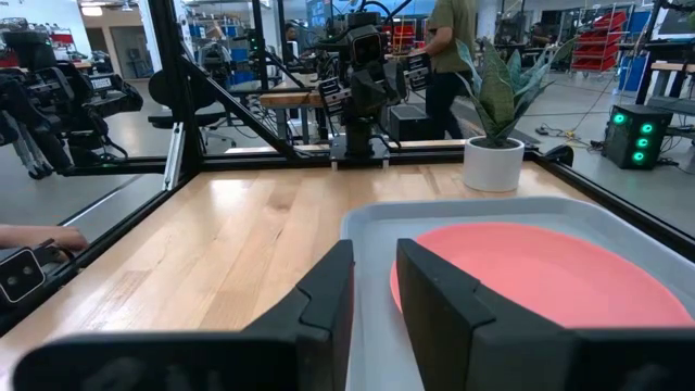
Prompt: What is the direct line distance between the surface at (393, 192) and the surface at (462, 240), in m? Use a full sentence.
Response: Taking depth into account, the surface at (393, 192) and the surface at (462, 240) are 0.190 m apart.

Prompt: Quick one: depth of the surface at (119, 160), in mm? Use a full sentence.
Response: In this image, the depth of the surface at (119, 160) is roughly 812 mm.

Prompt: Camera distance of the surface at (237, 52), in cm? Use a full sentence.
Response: The distance between the lens and the surface at (237, 52) is 351.8 cm.

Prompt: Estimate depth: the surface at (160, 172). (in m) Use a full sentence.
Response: The camera sees the surface at (160, 172) at a depth of 0.759 m.

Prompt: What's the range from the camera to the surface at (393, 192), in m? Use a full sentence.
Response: Seen from the camera, the surface at (393, 192) lies at a depth of 0.599 m.

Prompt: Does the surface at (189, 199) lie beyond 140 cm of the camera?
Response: no

